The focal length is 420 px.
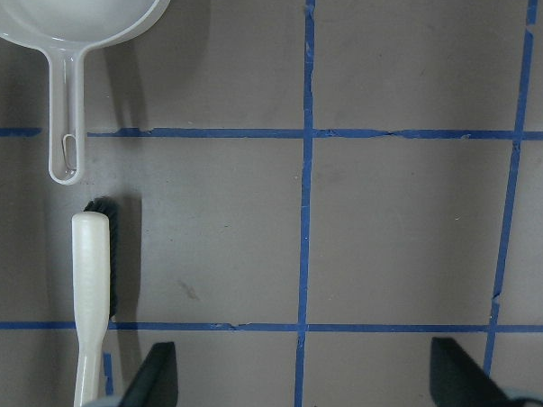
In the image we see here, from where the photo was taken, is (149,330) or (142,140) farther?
(149,330)

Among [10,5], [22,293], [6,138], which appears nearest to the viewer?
[10,5]

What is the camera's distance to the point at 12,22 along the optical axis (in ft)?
1.38

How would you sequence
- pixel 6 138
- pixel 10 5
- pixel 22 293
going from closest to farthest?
1. pixel 10 5
2. pixel 6 138
3. pixel 22 293

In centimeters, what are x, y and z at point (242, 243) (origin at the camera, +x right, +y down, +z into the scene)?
(-3.4, 4.8, 50.1)

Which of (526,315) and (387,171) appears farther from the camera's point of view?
(526,315)

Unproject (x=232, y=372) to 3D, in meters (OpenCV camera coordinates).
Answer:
(-0.049, 0.216, 0.537)

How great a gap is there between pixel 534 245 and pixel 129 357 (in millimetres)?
518

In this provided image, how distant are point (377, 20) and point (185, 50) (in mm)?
211

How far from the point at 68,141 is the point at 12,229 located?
0.17 meters

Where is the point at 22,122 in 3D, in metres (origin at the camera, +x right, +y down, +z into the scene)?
(-0.281, -0.091, 0.469)

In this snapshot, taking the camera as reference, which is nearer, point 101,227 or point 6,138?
point 101,227

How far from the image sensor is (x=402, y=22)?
44.9 cm

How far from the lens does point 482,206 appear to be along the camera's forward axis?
0.49 metres

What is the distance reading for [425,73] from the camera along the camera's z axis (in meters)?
0.46

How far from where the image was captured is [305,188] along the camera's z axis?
48.7cm

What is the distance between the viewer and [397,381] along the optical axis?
1.778 feet

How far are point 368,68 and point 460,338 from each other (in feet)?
1.15

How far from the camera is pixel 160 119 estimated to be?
0.47m

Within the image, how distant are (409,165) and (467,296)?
18.3cm

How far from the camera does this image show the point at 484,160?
48.2 cm

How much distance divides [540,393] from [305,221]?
1.271ft

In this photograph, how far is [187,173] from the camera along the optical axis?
0.48m
